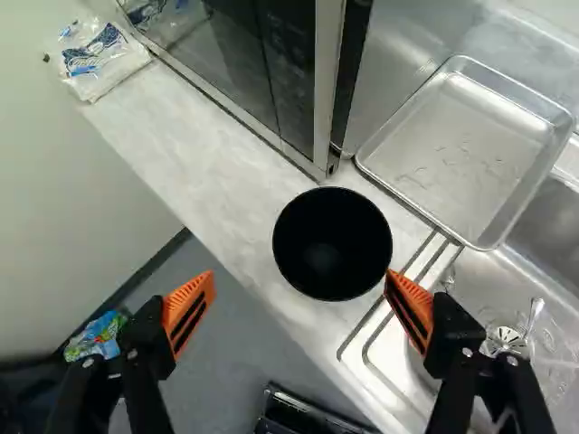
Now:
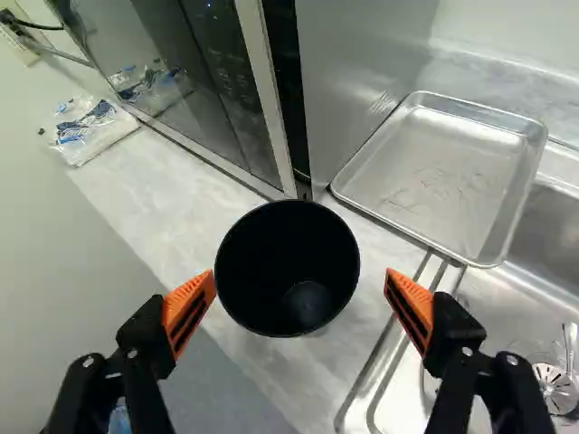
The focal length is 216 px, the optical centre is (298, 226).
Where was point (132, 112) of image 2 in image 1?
[143, 42]
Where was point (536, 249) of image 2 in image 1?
[529, 233]
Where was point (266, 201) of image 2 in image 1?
[289, 163]
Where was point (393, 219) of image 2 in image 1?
[410, 195]
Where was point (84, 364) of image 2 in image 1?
on the gripper
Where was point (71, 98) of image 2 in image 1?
[74, 19]
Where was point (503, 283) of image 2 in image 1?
[491, 258]
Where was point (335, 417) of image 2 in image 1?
[337, 349]
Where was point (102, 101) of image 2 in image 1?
[109, 25]
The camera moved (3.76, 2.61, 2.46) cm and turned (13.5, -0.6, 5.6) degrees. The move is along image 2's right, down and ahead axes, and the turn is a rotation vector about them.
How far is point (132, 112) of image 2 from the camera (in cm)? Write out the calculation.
Match in image 1: (143, 42)
Lens distortion: too large to triangulate
Depth ≈ 49.8 cm
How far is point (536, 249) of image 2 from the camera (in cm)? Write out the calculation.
Match in image 1: (529, 233)
Lens distortion: too large to triangulate
Depth ≈ 40.0 cm
